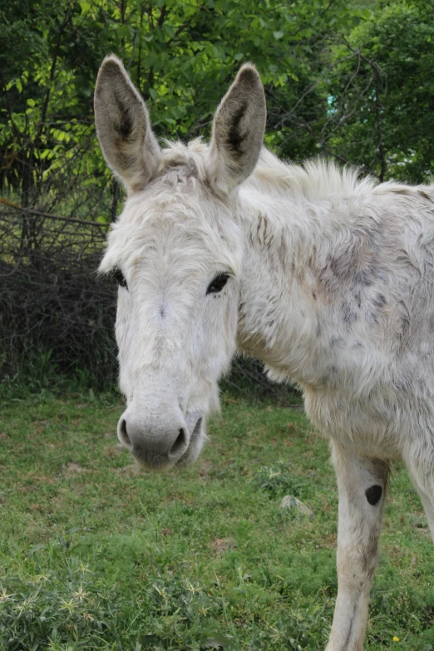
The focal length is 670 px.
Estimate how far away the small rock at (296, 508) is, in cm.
485.9
